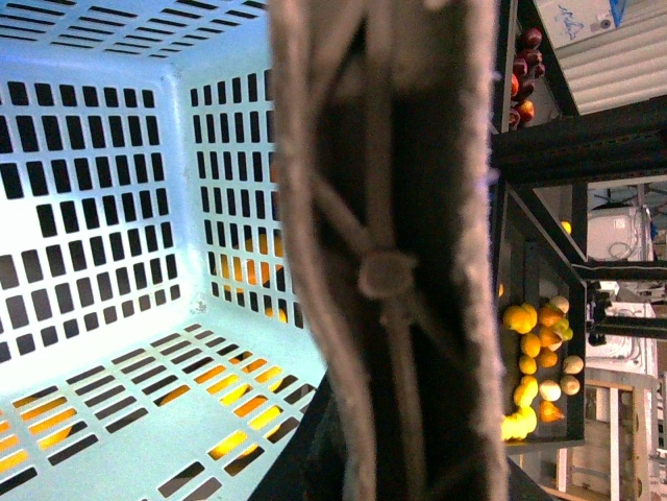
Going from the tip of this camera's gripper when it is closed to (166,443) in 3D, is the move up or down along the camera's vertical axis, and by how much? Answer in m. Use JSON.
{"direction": "down", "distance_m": 0.083}

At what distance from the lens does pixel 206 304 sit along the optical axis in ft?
1.151

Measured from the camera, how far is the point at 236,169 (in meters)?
0.296

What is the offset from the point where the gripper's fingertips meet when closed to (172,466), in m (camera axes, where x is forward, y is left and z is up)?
(0.115, 0.093, -0.089)

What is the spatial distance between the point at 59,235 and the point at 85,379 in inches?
3.86

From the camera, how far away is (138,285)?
0.315m

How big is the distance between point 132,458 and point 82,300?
123 mm

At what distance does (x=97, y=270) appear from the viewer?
0.291 meters

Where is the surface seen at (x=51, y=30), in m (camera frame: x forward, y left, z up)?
(0.215, 0.147, 0.117)

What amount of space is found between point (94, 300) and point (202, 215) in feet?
0.325

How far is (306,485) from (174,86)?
319 millimetres

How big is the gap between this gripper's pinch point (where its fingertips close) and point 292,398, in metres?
0.180

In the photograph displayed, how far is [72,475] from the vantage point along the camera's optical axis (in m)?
0.210

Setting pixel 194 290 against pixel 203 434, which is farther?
pixel 194 290

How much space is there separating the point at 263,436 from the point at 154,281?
0.158 m

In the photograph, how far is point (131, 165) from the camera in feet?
0.976

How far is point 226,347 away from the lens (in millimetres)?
312

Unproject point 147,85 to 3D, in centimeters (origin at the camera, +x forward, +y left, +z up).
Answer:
(29.7, 13.3, 12.3)

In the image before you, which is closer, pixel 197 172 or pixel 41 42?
pixel 41 42

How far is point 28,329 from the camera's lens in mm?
266

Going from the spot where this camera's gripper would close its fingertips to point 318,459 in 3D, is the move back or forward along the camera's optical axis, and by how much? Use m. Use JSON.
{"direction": "back", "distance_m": 0.043}

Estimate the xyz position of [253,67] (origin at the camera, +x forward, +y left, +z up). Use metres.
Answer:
(0.264, 0.051, 0.120)

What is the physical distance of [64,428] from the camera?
24.0 cm

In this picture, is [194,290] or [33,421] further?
[194,290]

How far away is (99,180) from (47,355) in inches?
4.82
